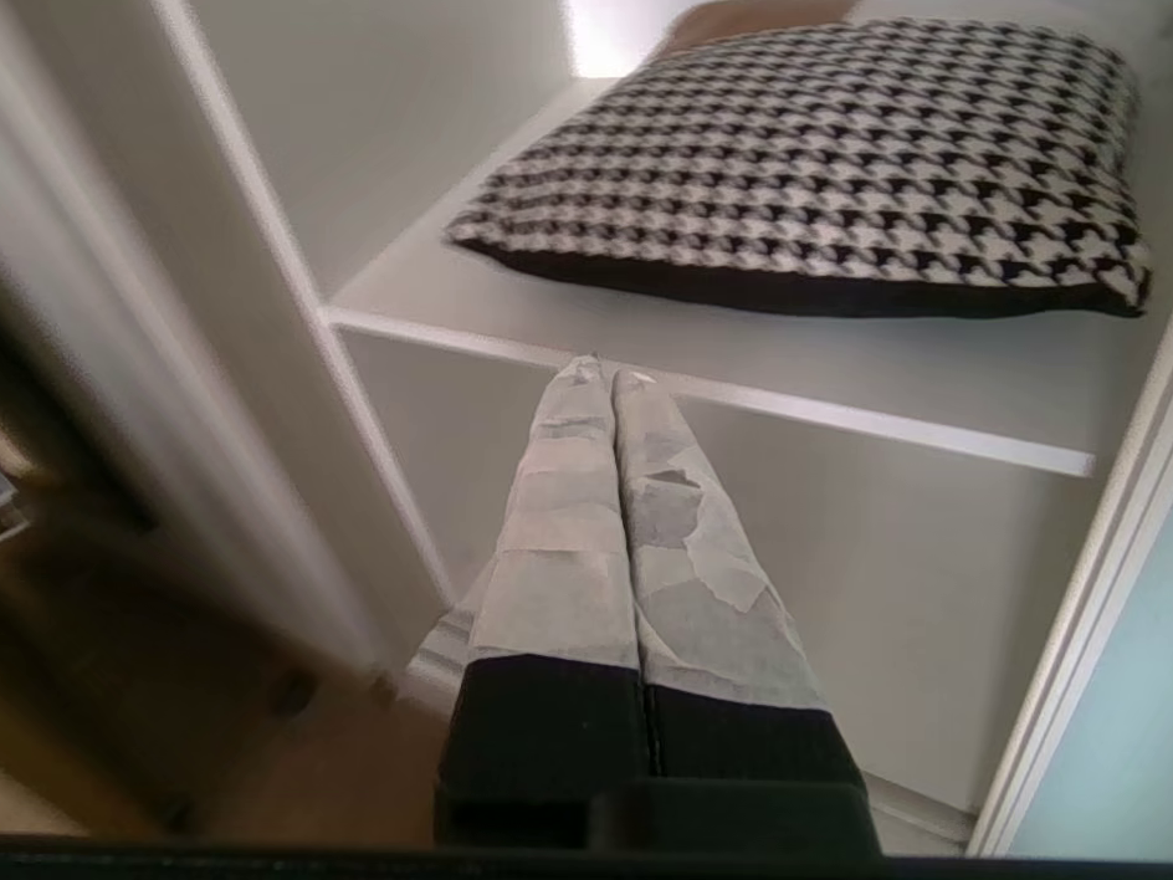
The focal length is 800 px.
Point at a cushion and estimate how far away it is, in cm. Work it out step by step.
Location: (825, 172)
Endpoints: (500, 167), (1126, 167)
Size in pixels = 1126 - 500 = 626 px
Physical size ≈ 38.3 cm
Depth = focal length * physical size / size in pixels = 800 * 38.3 / 626 = 48.9 cm
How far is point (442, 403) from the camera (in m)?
0.892
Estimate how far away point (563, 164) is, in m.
0.563
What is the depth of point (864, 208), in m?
0.442
